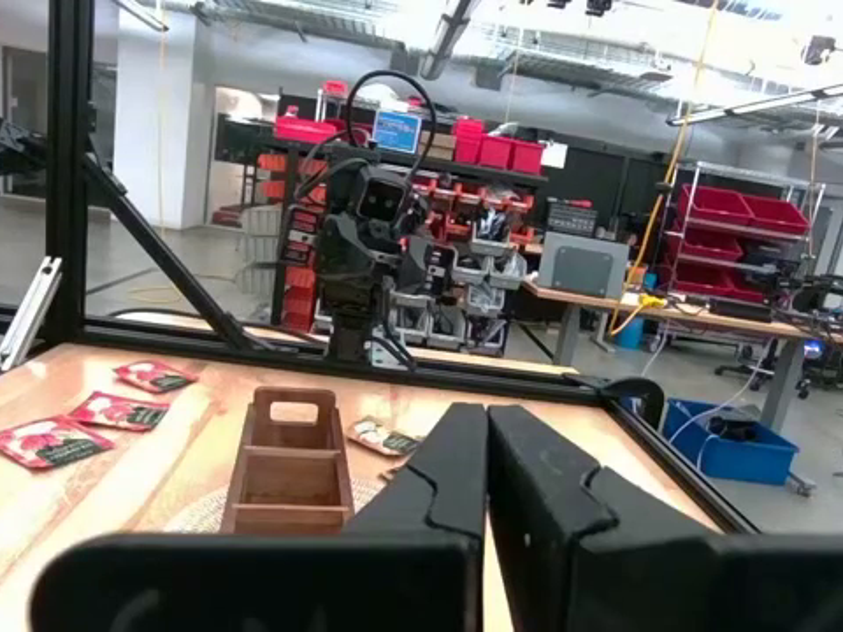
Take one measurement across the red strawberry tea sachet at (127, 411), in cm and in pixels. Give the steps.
True size ≈ 8.2 cm
Opposite edges: (79, 405), (163, 417)
Apparent size = sqrt((163 - 79)^2 + (417 - 405)^2) = 85 px
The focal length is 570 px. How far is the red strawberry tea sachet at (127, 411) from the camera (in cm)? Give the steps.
Depth = focal length * true size / apparent size = 570 * 8.2 / 85 = 55.0 cm
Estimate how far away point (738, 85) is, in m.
4.587
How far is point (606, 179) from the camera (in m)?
4.181
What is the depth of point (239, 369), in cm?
71.9
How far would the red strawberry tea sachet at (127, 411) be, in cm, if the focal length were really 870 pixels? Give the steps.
Depth = focal length * true size / apparent size = 870 * 8.2 / 85 = 83.9 cm
